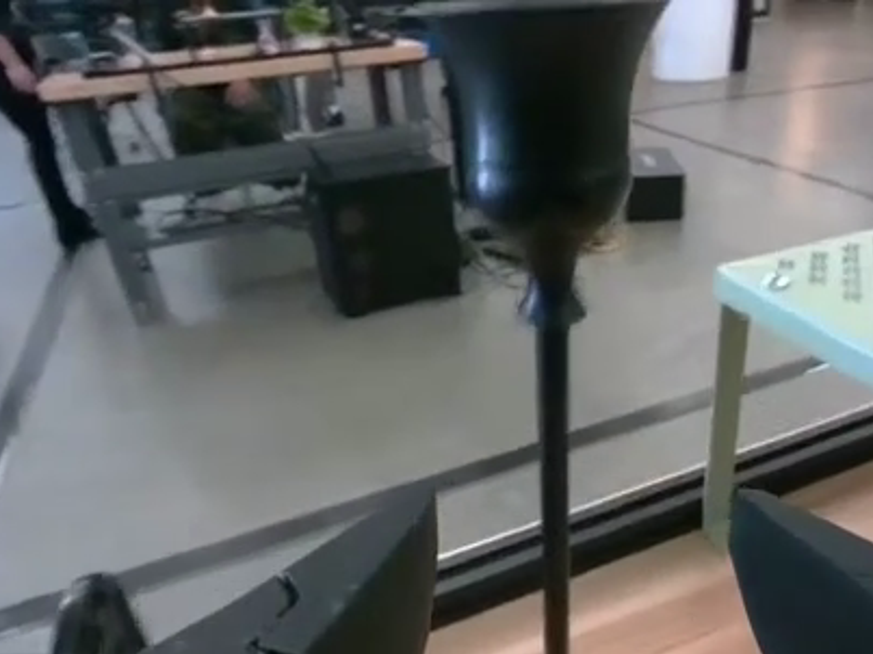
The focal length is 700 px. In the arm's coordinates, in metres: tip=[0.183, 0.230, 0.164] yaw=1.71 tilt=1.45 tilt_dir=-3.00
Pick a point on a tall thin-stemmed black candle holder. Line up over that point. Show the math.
Tall thin-stemmed black candle holder: pixel (551, 325)
Where the gripper would land: (585, 641)
Offset right in the picture ≈ -0.005 m
Offset up in the picture ≈ 0.017 m
Picture right, in the arm's axes = (cos(yaw), sin(yaw)) = (cos(1.71), sin(1.71)) = (-0.139, 0.990)
Picture up, in the arm's axes = (-sin(yaw), cos(yaw)) = (-0.990, -0.139)
Move = offset right · picture right + offset up · picture up = -0.005 · (-0.139, 0.990) + 0.017 · (-0.990, -0.139) = (-0.016, -0.007) m
New position = tip + move = (0.183, 0.230) + (-0.016, -0.007) = (0.167, 0.223) m
Distance to move = √((-0.016)² + (-0.007)²) = 0.017 m
Lined up to begin with (within 0.02 m)? 0.017 < 0.02, so yes
